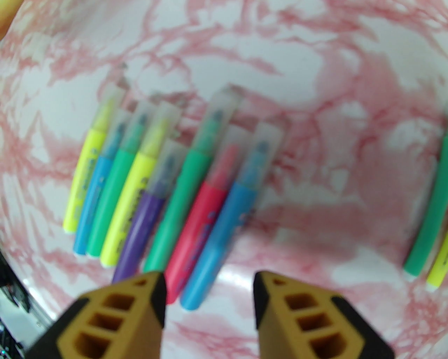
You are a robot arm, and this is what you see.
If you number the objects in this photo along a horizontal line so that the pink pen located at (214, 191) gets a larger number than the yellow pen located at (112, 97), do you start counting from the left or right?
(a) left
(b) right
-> (a) left
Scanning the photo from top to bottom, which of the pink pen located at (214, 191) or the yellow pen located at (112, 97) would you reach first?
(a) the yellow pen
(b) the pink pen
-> (a) the yellow pen
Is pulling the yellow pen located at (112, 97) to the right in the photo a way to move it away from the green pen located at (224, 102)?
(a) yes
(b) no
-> (b) no
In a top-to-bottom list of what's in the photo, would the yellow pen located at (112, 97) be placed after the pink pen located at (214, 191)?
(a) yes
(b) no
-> (b) no
